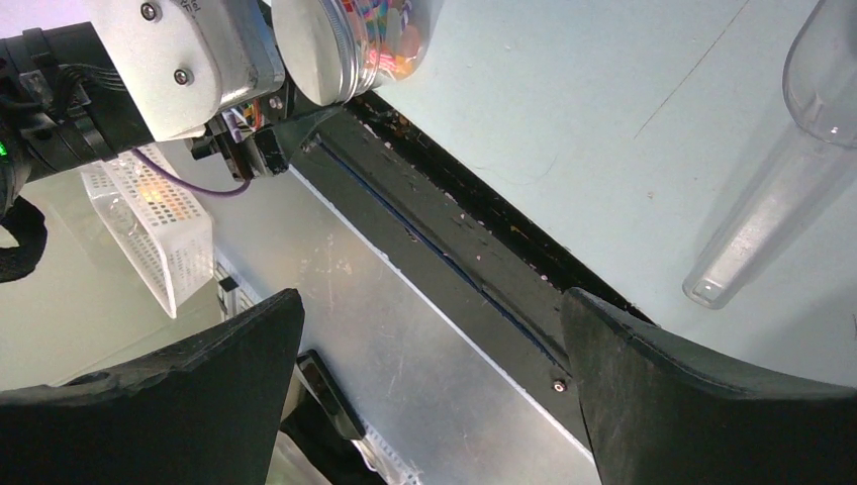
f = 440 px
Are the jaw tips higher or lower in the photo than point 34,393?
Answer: higher
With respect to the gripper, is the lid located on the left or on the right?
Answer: left
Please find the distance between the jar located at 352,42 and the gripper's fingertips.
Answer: 19.2 centimetres
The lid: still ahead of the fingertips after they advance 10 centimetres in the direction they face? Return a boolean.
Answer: true
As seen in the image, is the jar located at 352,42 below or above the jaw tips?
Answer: above
